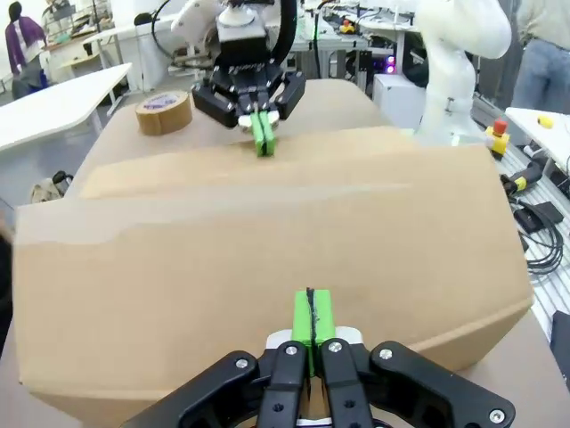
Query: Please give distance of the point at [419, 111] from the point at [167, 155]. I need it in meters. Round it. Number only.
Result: 2.01
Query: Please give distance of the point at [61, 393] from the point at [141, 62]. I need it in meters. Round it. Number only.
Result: 3.67
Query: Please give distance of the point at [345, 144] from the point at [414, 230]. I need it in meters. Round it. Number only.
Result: 0.15
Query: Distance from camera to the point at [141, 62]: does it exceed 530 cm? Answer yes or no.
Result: no
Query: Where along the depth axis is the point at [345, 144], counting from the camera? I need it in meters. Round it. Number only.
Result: 0.32
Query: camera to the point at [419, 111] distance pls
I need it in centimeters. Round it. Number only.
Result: 193
